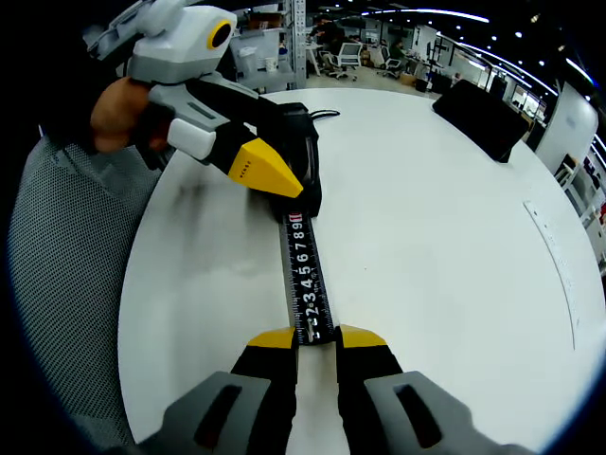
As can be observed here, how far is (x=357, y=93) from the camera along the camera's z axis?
397 mm

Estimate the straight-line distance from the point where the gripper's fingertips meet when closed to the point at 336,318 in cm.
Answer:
1.4

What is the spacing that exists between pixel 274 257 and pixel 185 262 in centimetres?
8.4

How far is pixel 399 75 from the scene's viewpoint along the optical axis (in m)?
2.900

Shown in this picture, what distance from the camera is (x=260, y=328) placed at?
0.124 metres

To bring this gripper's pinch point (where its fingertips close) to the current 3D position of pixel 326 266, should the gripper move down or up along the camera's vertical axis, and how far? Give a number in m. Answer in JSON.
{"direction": "up", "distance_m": 0.036}

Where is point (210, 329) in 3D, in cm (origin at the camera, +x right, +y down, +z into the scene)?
(-7.3, 7.0, 12.1)

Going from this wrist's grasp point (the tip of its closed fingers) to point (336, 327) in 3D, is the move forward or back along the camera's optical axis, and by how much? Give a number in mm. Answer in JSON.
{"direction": "back", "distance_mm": 20}

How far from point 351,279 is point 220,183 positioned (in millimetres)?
175

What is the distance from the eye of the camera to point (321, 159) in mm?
227

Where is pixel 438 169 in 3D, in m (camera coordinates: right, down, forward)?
(0.174, -0.087, 0.224)

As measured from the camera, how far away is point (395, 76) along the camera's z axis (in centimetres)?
299.9

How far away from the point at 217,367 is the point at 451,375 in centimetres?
17.2

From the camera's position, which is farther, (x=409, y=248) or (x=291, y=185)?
(x=409, y=248)

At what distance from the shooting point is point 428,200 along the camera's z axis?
189mm

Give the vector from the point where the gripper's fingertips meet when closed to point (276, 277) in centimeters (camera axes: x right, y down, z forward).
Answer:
(-3.0, -2.9, 2.0)

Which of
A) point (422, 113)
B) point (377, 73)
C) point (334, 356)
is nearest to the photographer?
point (334, 356)

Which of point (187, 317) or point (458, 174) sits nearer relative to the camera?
point (187, 317)

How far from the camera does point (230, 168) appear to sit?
11.9 cm

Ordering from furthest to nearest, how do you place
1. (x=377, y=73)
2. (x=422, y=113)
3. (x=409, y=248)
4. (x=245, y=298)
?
(x=377, y=73)
(x=422, y=113)
(x=409, y=248)
(x=245, y=298)

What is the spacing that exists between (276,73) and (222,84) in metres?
0.903

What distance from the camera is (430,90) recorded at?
8.994 ft

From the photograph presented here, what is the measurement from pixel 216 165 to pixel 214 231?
7.3 cm

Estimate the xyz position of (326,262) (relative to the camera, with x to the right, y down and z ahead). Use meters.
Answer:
(0.012, 0.022, 0.152)

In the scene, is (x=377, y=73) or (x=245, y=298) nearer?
(x=245, y=298)

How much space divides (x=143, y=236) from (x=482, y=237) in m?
0.379

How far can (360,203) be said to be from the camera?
0.610 ft
